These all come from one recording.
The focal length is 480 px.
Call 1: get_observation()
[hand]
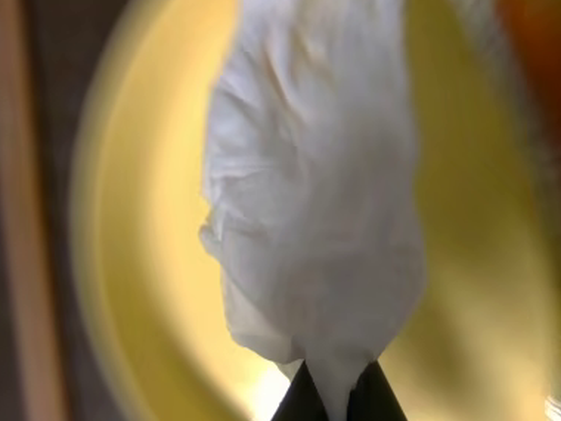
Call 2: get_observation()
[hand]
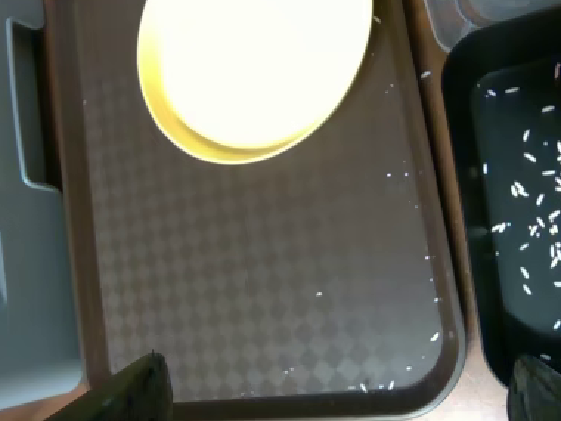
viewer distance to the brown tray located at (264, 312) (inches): 13.0
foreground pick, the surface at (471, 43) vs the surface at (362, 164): surface at (471, 43)
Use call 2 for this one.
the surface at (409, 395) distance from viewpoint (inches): 10.9
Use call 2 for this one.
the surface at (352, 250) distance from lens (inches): 11.8
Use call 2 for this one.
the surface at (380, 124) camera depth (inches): 11.7
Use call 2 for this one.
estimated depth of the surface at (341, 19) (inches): 12.1
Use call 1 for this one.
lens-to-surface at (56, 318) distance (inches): 6.6
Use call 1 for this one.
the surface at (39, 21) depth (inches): 6.5
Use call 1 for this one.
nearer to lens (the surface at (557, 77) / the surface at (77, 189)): surface at (557, 77)
